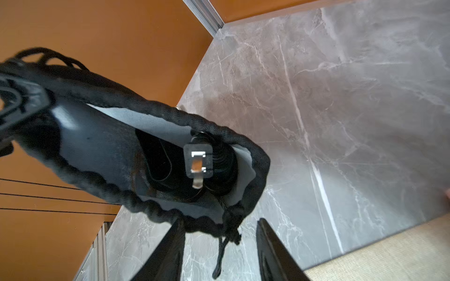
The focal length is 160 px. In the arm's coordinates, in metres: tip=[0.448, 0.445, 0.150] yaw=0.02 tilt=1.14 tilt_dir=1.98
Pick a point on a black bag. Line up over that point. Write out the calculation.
Black bag: pixel (74, 133)
Where the gripper would land: (292, 232)
Offset right in the image ≈ -0.068 m
Offset up in the image ≈ 0.051 m
Image right, in the arm's axes = (cos(yaw), sin(yaw)) = (cos(0.02), sin(0.02)) = (1.000, 0.020)
Image up, in the arm's axes = (-sin(yaw), cos(yaw)) = (-0.020, 1.000)
Move = offset right × image right + offset up × image up = -0.068 × (1.000, 0.020) + 0.051 × (-0.020, 1.000) = (-0.069, 0.050) m
Target = tip + move = (0.448, 0.445) + (-0.069, 0.050) = (0.379, 0.495) m
Length of the move = √((-0.069)² + 0.050²) = 0.085 m
Lined up before the move (within 0.02 m)? 0.085 ≥ 0.02, so no
